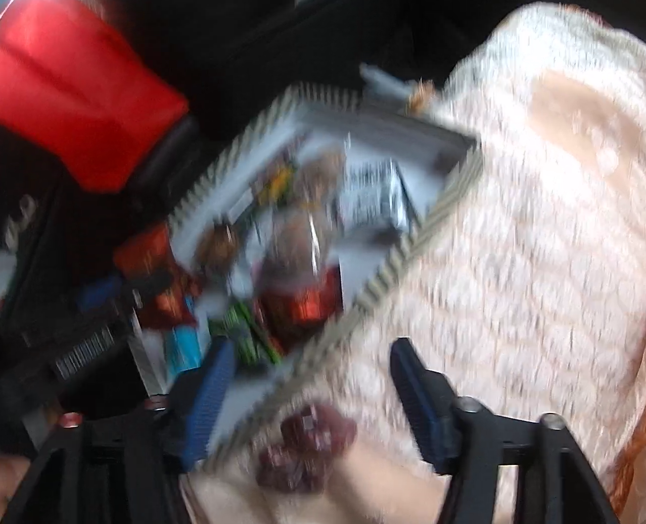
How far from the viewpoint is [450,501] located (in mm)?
43

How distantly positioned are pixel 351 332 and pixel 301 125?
23.3cm

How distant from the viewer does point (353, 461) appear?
0.539ft

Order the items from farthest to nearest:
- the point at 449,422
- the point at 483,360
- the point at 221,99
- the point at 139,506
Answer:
the point at 221,99 → the point at 483,360 → the point at 449,422 → the point at 139,506

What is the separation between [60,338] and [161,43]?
12.36 inches

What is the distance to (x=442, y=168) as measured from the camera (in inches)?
8.92

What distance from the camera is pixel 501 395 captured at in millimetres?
154

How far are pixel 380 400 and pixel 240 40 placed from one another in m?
0.369

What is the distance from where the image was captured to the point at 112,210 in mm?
443

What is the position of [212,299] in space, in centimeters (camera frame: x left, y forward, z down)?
(10.2, 27.2, 3.4)

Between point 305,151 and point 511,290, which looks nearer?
point 511,290

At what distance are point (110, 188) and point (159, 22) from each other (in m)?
0.208

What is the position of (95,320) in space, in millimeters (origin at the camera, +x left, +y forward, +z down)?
(100, 108, 26)

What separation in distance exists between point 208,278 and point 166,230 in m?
0.089

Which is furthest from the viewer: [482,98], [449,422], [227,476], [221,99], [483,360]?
[221,99]

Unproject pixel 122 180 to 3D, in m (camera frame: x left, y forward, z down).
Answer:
(0.244, 0.313, -0.101)

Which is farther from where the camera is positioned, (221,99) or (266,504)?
(221,99)

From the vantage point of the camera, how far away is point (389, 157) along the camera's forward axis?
0.252 metres

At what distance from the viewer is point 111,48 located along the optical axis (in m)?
0.218

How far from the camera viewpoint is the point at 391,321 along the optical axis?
0.197m

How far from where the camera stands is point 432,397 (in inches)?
3.04

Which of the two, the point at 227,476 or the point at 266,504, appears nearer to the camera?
the point at 266,504

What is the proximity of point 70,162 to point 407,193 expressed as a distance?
0.369 m
